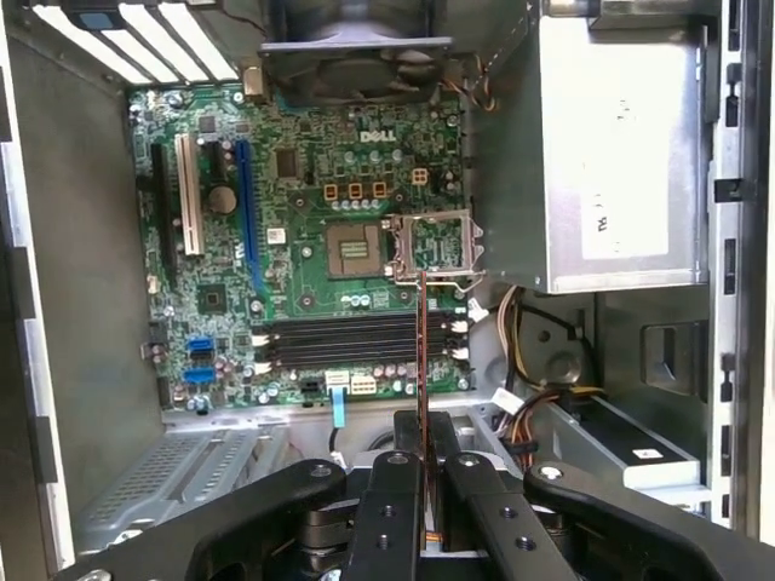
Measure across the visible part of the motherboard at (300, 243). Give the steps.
True span: about 24.4 cm
Edge pixels: (145, 252), (470, 234)
Span in the image = sqrt((470 - 145)^2 + (252 - 234)^2) = 325 px
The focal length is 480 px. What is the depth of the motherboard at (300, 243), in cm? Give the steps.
Distance = focal length * true span / span in the image = 480 * 24.4 / 325 = 36.0 cm
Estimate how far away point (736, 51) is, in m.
0.216
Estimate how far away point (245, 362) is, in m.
0.373
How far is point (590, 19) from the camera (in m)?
0.217
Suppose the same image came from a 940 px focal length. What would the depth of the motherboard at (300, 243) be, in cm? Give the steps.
Distance = focal length * true span / span in the image = 940 * 24.4 / 325 = 70.6 cm
